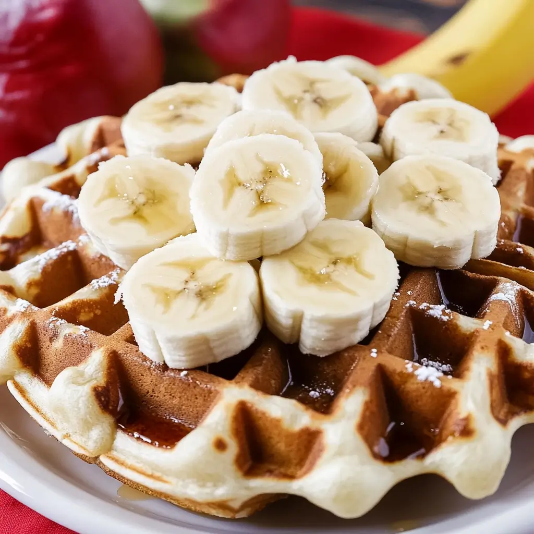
- the stack of banana slices depth estimate: 9.3 in
- the banana slice @ column 191, row 304 depth estimate: 9.3 in
- the banana slice center star @ column 190, row 287 depth estimate: 9.4 in
- the spot at column 431, row 277 depth estimate: 10.0 in
- the spot at column 524, row 410 depth estimate: 9.3 in
